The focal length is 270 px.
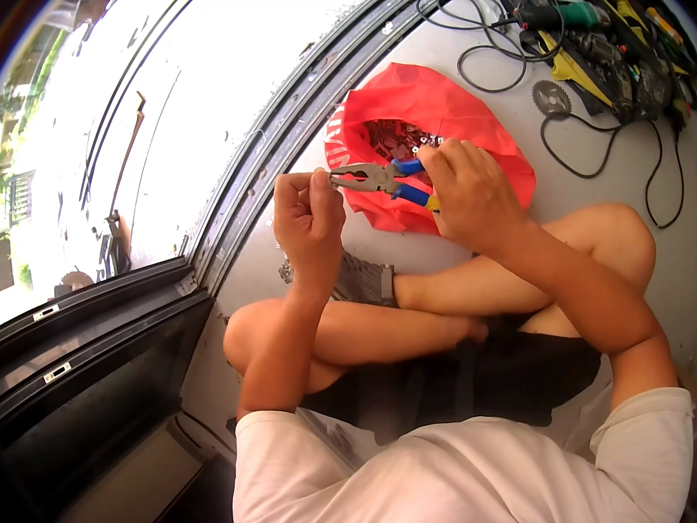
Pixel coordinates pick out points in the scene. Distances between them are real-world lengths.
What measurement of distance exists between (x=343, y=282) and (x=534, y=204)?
1.367 feet

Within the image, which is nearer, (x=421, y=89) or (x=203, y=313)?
(x=421, y=89)

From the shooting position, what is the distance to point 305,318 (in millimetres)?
301

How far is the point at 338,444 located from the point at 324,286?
2.168 ft

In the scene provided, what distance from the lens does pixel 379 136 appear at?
502 mm

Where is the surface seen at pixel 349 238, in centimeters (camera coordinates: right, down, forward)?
(0.2, -5.0, 57.3)

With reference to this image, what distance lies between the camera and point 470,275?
39.3cm

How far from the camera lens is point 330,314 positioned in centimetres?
44.2

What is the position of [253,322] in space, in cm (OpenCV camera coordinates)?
(-14.9, 9.4, 39.1)

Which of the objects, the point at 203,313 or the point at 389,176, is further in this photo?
the point at 203,313

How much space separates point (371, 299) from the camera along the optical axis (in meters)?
0.487

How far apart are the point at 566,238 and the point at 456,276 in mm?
191

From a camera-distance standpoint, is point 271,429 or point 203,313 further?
point 203,313

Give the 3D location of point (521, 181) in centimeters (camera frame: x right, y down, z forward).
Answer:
(28.7, -13.8, 36.7)

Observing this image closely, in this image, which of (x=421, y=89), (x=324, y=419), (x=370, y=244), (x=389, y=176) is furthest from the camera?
(x=324, y=419)

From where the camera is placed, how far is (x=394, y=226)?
501 mm

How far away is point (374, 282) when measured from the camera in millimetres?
482

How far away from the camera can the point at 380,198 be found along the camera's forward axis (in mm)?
429

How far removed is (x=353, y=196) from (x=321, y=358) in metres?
0.290

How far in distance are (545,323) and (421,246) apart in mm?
297

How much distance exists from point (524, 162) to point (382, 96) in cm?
27.0

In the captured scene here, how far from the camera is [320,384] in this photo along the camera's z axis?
1.303ft

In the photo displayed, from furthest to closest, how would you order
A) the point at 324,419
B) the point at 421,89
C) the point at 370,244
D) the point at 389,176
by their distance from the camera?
the point at 324,419 > the point at 370,244 > the point at 421,89 > the point at 389,176
